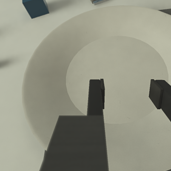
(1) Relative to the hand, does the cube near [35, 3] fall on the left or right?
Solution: My answer: left.
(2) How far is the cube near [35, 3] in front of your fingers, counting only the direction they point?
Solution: Around 187mm to go.
